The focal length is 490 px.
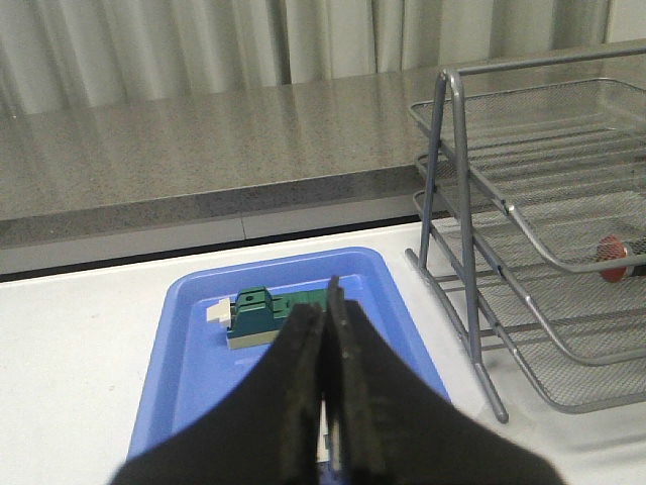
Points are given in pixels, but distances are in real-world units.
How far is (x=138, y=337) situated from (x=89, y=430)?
0.407 ft

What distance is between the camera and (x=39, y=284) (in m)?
0.686

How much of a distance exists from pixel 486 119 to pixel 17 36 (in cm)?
101.5

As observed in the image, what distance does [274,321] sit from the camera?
0.521 m

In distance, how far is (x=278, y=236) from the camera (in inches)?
28.84

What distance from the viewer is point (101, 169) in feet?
2.617

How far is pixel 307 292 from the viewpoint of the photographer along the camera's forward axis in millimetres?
556

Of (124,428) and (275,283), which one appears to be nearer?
(124,428)

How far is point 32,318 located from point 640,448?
652 mm

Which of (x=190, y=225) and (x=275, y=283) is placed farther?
(x=190, y=225)

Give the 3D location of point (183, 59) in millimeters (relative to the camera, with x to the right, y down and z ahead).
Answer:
(-324, -370, 1146)

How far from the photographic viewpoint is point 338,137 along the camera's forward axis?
81.8 cm

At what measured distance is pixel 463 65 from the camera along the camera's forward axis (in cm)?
118.9

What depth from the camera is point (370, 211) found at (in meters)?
0.728

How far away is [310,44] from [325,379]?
111.7 cm

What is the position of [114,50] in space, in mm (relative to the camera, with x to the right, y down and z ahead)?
(-475, -385, 1132)

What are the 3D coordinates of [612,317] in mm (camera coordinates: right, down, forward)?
(280, 95, 485)

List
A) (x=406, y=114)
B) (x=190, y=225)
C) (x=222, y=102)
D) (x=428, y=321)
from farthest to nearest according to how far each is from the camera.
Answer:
(x=222, y=102), (x=406, y=114), (x=190, y=225), (x=428, y=321)

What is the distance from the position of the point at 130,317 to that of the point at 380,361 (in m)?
0.579

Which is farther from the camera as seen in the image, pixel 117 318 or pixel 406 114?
pixel 406 114

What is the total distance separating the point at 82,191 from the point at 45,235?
0.261ft

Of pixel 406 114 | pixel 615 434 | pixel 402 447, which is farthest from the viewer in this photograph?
pixel 406 114

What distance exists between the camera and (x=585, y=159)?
570 mm
